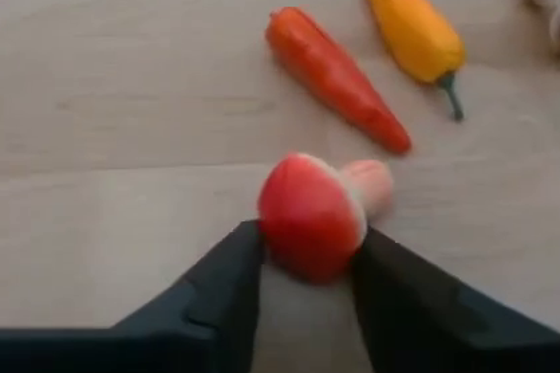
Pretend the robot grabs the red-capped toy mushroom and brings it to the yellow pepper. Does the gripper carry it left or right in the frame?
Right
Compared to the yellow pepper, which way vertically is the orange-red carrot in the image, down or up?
Down
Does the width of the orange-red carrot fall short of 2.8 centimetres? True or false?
True
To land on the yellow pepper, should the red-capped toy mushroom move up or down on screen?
Up
